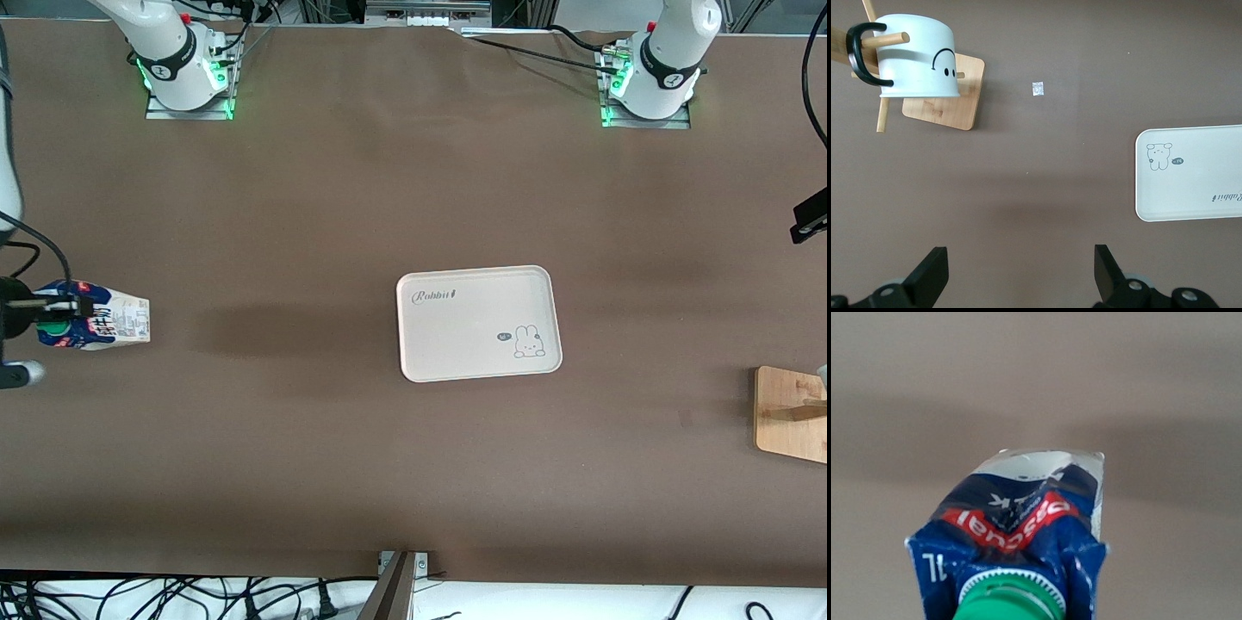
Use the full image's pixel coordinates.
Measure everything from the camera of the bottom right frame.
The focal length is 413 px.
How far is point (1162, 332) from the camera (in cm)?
38.9
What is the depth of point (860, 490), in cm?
48.3
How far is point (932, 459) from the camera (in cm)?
46.0
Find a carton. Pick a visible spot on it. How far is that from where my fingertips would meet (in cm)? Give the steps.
Where the fingertips would meet: at (1013, 612), depth ≈ 16.4 cm
Carton: at (1016, 545), depth ≈ 11.4 cm
Forward = object depth − fingertip depth = 11.4 − 16.4 = -5.0 cm
Right of the fingertips ≈ 0.4 cm
Down from the fingertips ≈ -3.7 cm
Distance = √(forward² + right² + down²) = √((-5.0)² + 0.4² + (-3.7)²) = 6.2 cm
